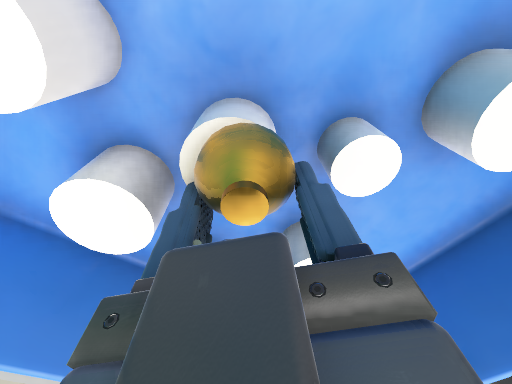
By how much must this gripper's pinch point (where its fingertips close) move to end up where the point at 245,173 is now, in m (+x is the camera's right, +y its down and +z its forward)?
(-0.002, -0.007, -0.043)

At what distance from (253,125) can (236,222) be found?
0.054 metres

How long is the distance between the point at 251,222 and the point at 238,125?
0.054 meters

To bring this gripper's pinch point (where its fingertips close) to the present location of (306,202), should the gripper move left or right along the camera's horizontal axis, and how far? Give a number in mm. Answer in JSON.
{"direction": "right", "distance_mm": 28}

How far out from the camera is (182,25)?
0.148 metres

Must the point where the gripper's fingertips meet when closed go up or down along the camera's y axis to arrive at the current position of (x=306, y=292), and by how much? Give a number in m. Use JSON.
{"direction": "down", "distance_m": 0.030}

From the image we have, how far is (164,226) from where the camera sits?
0.118 m

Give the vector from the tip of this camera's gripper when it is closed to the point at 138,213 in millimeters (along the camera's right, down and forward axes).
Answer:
(-77, 17, 2)

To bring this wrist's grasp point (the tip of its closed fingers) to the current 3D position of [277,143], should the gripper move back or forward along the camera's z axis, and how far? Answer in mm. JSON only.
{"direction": "back", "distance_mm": 34}

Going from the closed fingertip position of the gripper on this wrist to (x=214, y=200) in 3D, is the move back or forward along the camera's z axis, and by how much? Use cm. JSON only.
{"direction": "back", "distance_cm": 3.2}

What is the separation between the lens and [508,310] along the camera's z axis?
0.662ft

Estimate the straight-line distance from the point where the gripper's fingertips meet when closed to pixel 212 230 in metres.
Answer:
0.104

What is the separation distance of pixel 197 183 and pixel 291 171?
0.177 feet

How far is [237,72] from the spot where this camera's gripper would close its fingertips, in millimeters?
82

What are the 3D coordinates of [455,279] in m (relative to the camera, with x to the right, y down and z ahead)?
(0.207, 0.091, 0.243)

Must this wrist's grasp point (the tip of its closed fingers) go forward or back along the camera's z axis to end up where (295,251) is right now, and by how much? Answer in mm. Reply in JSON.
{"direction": "forward", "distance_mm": 55}

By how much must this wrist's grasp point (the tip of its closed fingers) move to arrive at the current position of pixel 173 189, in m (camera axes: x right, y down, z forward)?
(-0.071, 0.000, 0.053)

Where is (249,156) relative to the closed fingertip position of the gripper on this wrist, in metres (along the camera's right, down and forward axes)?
(0.000, -0.016, -0.041)

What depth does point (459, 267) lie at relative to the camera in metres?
0.245

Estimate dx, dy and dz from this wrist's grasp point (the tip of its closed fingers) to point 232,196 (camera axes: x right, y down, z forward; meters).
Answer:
(-0.008, 0.004, -0.046)
